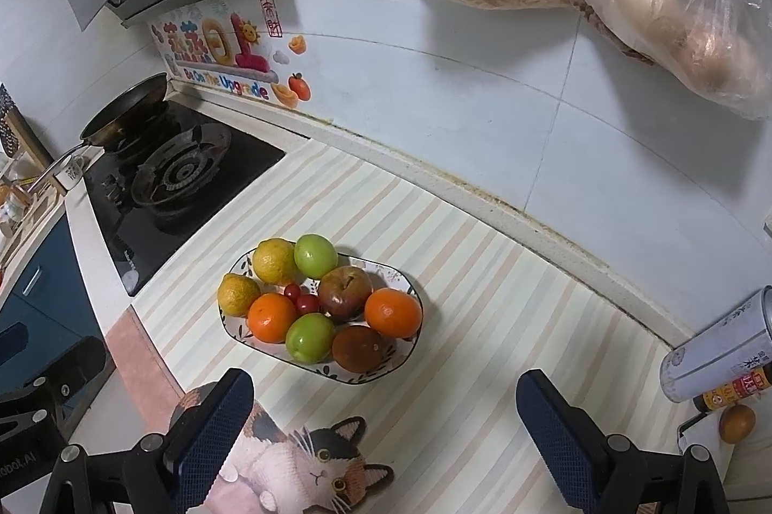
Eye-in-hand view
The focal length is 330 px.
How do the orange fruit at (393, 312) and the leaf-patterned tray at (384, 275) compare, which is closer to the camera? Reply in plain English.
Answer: Of the orange fruit at (393, 312) and the leaf-patterned tray at (384, 275), the lower depth value goes to the orange fruit.
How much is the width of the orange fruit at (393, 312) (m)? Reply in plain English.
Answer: Width-wise, the orange fruit at (393, 312) comes in at 0.064 metres.
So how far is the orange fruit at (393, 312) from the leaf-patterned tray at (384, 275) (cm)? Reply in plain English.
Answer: The vector from the orange fruit at (393, 312) to the leaf-patterned tray at (384, 275) has a length of 8.6 centimetres.
